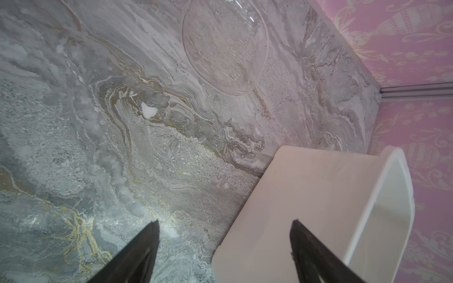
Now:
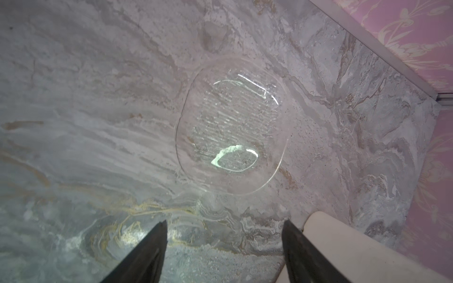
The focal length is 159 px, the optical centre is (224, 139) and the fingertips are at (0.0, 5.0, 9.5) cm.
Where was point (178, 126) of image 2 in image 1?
[183, 25]
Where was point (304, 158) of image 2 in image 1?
[276, 94]
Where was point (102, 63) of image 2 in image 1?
out of view
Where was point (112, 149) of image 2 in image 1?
[132, 23]
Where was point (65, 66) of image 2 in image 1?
out of view
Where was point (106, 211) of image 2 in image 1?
[119, 72]
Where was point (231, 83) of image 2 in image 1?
[225, 9]
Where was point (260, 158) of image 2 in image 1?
[242, 78]
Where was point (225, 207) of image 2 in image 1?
[213, 110]
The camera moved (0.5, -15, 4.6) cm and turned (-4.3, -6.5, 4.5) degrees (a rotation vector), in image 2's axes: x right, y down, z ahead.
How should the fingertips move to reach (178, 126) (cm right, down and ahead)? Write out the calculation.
Same point in image 1: (183, 25)
Lens distortion: small, but non-square pixels can throw off triangulation
Estimated depth ≈ 17.3 cm
Right of the camera = (x − centre x) × depth / focal length = (178 − 224) × 17.3 / 159 = -5.0 cm
Down from the camera = (y − centre y) × depth / focal length = (126 − 139) × 17.3 / 159 = -1.4 cm
Offset = (right, down, depth) − fingertips = (-5.0, -1.4, 17.3) − (0.0, 5.0, 9.5) = (-5.0, -6.4, 7.8) cm
Between the fingers? no
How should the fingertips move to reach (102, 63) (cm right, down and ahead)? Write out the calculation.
Same point in image 1: out of view, so can't triangulate
Estimated depth ≈ 13.8 cm
Right of the camera ≈ -10.7 cm
Down from the camera ≈ -6.2 cm
Offset = (right, down, depth) − fingertips = (-10.7, -6.2, 13.8) − (0.0, 5.0, 9.5) = (-10.7, -11.2, 4.3) cm
Between the fingers? no
